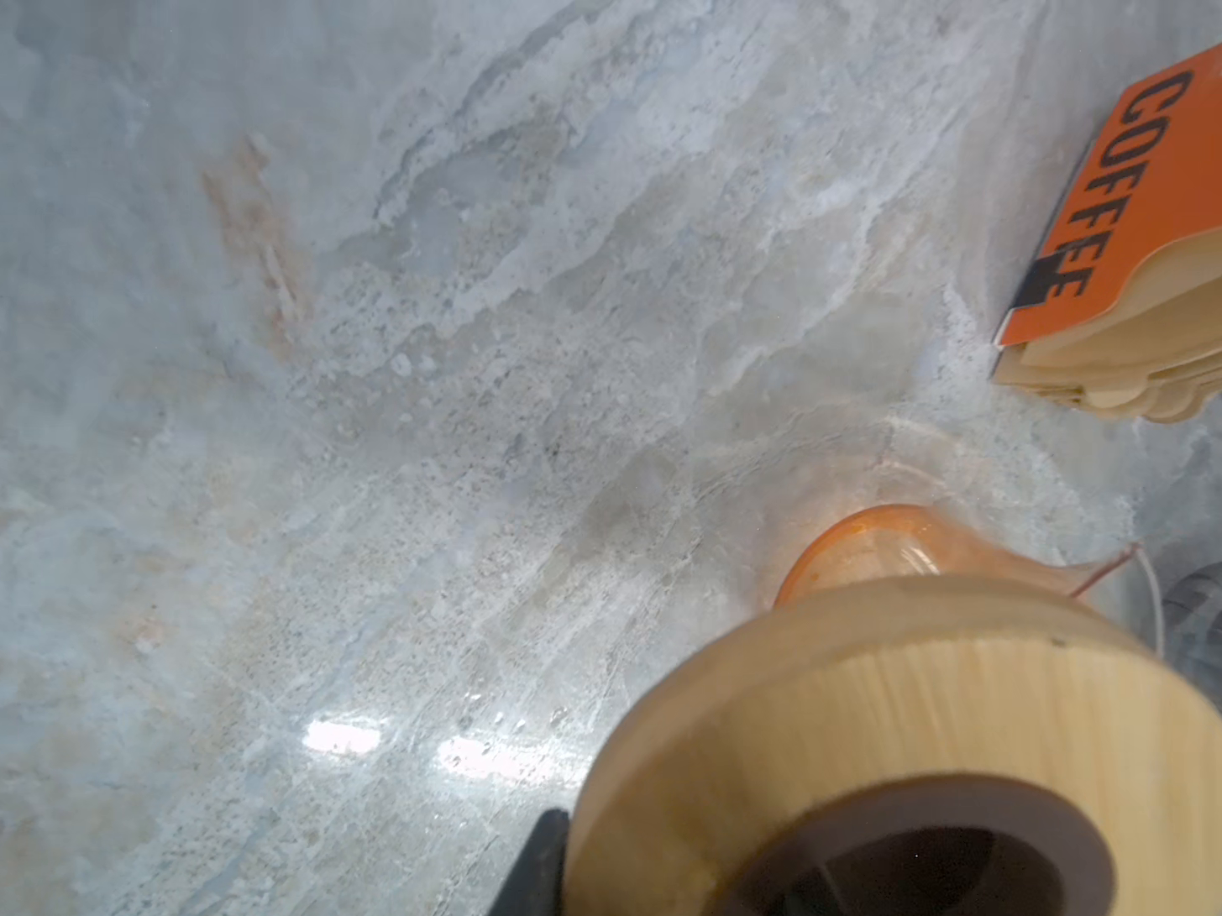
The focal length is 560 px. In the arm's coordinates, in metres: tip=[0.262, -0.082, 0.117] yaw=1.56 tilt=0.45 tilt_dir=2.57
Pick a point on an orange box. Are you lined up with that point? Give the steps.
Orange box: pixel (1219, 134)
Spot straight below the gripper: (671, 842)
Error right in the image: about 0.193 m
Error up in the image: about 0.155 m
Image right, in the arm's axes = (cos(yaw), sin(yaw)) = (cos(1.56), sin(1.56)) = (0.011, 1.000)
Image up, in the arm's axes = (-sin(yaw), cos(yaw)) = (-1.000, 0.011)
Move = error right * image right + error up * image up = 0.193 * (0.011, 1.000) + 0.155 * (-1.000, 0.011) = (-0.153, 0.195) m
Goal = tip + move = (0.262, -0.082) + (-0.153, 0.195) = (0.109, 0.113) m
Length of the move = sqrt((-0.153)^2 + 0.195^2) = 0.248 m
Lined up (within 0.02 m)? 0.248 >= 0.02, so no
